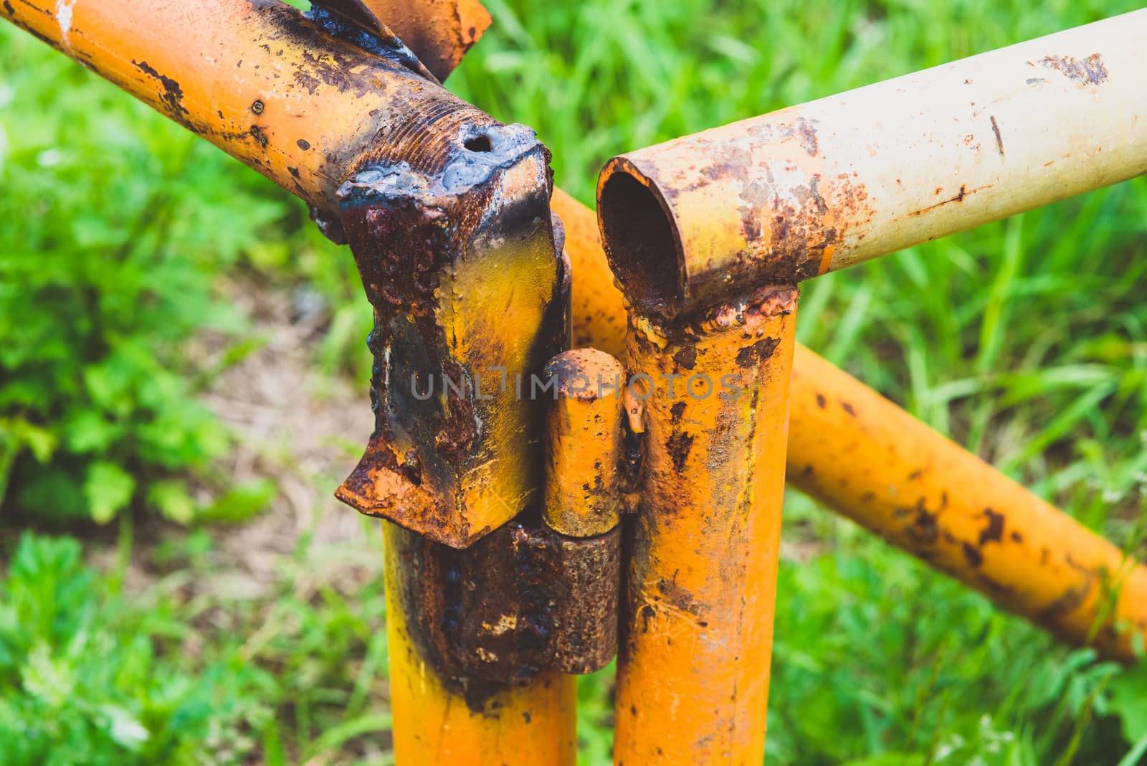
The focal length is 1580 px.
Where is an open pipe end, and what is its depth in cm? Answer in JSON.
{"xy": [640, 239], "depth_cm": 54.4}
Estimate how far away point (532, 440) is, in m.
0.592
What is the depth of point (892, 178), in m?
0.535
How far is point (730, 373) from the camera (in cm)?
55.3
